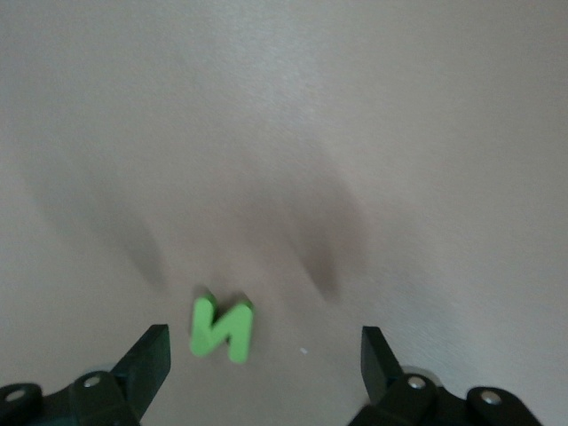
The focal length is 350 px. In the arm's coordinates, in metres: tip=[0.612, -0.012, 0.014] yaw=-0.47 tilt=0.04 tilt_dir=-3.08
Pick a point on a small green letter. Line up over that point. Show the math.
Small green letter: pixel (233, 327)
Where the gripper would land: (268, 328)
Offset right in the image ≈ -0.017 m
Offset up in the image ≈ 0.003 m
Image right, in the arm's axes = (cos(yaw), sin(yaw)) = (cos(-0.47), sin(-0.47)) = (0.892, -0.453)
Image up, in the arm's axes = (-sin(yaw), cos(yaw)) = (0.453, 0.892)
Move = offset right × image right + offset up × image up = -0.017 × (0.892, -0.453) + 0.003 × (0.453, 0.892) = (-0.014, 0.010) m
Target = tip + move = (0.612, -0.012) + (-0.014, 0.010) = (0.598, -0.002) m
Distance to move = √((-0.014)² + 0.010²) = 0.017 m
Lined up before moving (within 0.02 m)? 0.017 < 0.02, so yes
